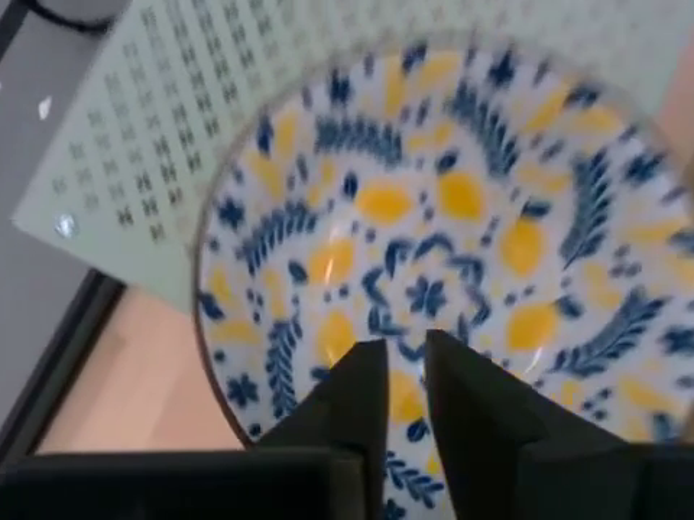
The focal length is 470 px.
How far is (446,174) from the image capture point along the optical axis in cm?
15.4

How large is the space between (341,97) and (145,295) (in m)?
0.25

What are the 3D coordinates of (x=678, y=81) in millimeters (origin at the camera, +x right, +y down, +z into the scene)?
(224, -121, 309)

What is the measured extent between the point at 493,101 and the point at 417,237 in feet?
0.16

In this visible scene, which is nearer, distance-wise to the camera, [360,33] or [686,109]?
[360,33]

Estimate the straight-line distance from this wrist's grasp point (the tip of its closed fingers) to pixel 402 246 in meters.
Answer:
0.06

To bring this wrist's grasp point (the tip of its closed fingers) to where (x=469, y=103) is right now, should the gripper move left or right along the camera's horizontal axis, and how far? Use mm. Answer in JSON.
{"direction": "right", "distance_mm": 23}

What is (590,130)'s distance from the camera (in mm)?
124

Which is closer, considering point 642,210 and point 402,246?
point 642,210

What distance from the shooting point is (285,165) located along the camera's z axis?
0.14 meters

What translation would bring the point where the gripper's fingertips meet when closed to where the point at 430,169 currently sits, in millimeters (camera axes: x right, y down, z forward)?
(15, -50, 45)

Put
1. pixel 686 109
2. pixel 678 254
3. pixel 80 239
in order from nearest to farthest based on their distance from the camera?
pixel 678 254 → pixel 80 239 → pixel 686 109

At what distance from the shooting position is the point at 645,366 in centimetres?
11.5

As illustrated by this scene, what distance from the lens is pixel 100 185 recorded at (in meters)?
0.19

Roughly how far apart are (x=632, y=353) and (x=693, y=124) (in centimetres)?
26.8

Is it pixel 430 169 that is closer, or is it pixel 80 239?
pixel 430 169

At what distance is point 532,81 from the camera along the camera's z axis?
12.5 centimetres

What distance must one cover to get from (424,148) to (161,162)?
0.11 metres

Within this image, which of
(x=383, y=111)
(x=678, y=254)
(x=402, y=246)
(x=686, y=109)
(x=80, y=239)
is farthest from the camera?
(x=686, y=109)

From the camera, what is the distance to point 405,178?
0.511 feet

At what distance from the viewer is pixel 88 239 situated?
0.19 meters

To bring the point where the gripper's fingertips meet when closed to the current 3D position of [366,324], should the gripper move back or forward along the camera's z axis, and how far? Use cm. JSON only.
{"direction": "forward", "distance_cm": 4.0}

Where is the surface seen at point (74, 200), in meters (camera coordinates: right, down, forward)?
(-0.110, -0.024, 0.191)

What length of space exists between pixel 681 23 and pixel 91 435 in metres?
0.40

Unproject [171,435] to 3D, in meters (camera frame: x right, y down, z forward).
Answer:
(-0.119, 0.119, 0.316)

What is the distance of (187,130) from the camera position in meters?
0.19

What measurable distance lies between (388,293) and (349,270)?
1.5 centimetres
